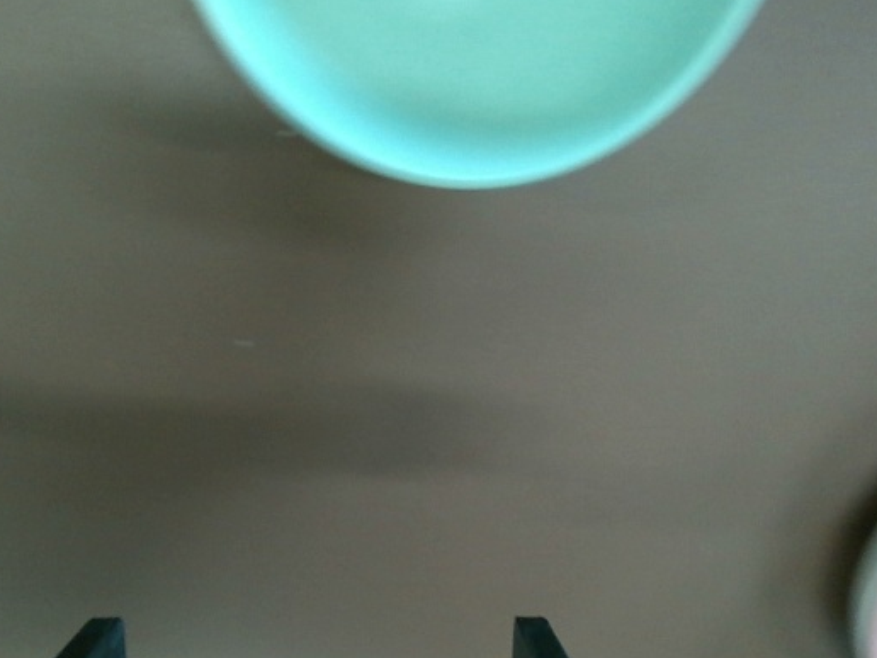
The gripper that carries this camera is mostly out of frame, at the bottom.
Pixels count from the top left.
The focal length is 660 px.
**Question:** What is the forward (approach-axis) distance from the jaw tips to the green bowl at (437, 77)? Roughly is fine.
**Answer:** Approx. 4 centimetres.

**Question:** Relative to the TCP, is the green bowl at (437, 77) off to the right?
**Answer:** yes

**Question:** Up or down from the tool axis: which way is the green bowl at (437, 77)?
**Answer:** Up.

